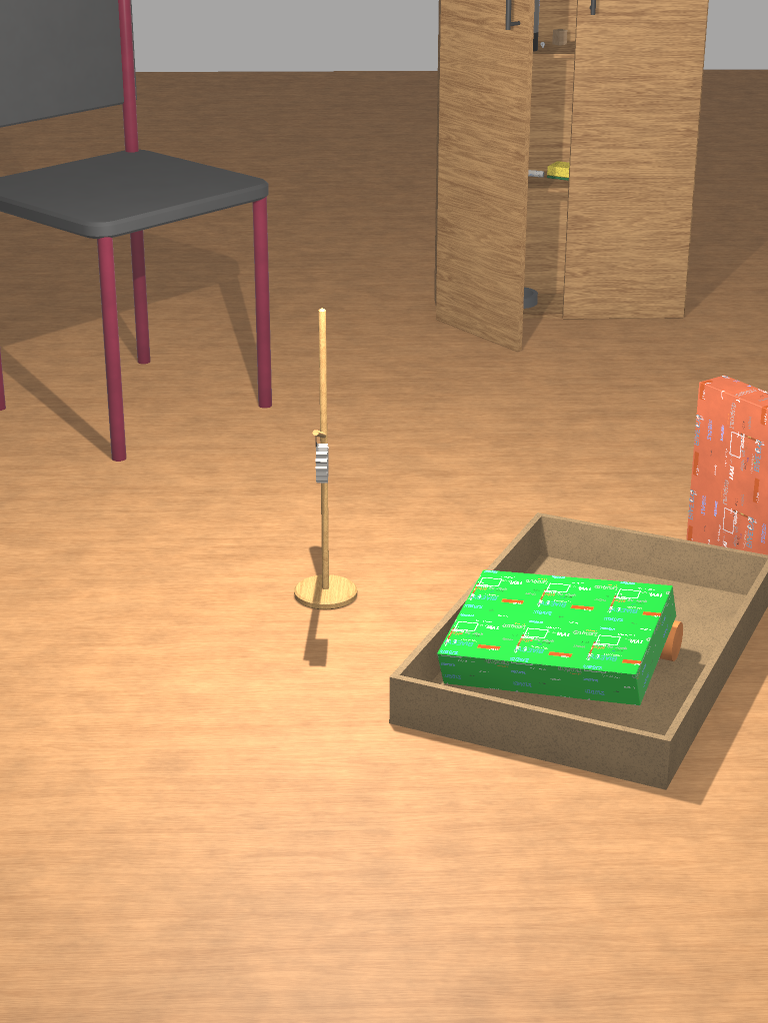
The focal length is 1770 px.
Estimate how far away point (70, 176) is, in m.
3.441
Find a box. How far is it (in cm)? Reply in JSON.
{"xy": [559, 636], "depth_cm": 252.0}
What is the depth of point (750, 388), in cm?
283.3
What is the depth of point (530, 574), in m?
2.655
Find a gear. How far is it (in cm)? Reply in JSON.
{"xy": [322, 463], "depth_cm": 251.9}
